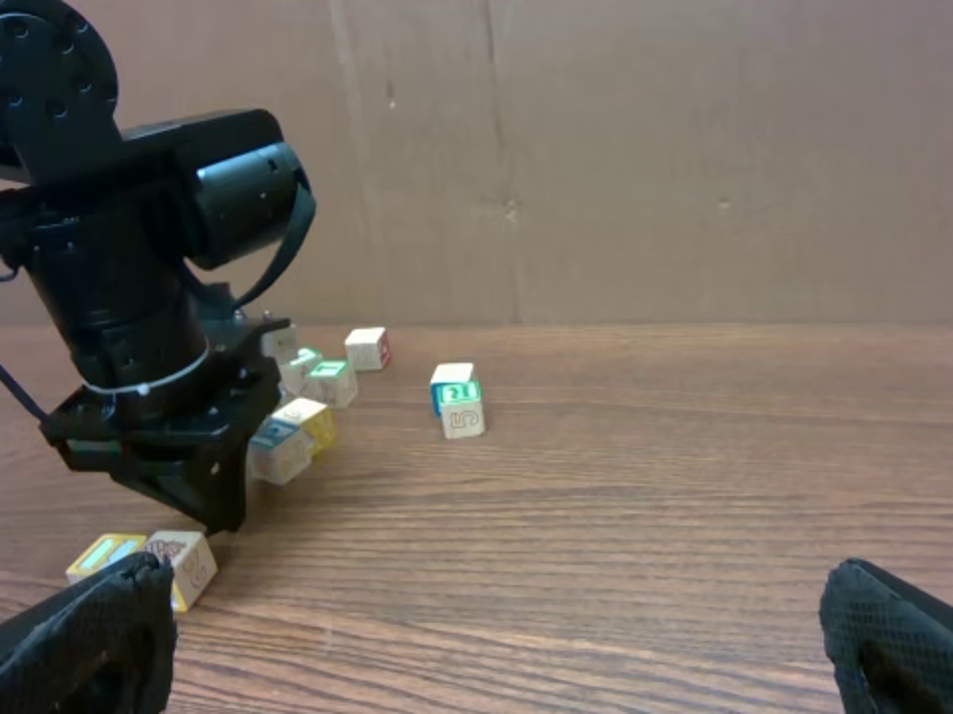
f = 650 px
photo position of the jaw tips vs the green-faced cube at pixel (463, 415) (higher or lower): lower
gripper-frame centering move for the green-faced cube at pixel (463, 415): left by 4 cm / down by 17 cm
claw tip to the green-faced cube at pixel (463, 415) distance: 38 cm
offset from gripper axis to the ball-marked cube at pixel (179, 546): left by 18 cm / down by 17 cm
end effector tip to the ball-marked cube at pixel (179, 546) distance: 32 cm
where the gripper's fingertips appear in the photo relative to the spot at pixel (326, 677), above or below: above
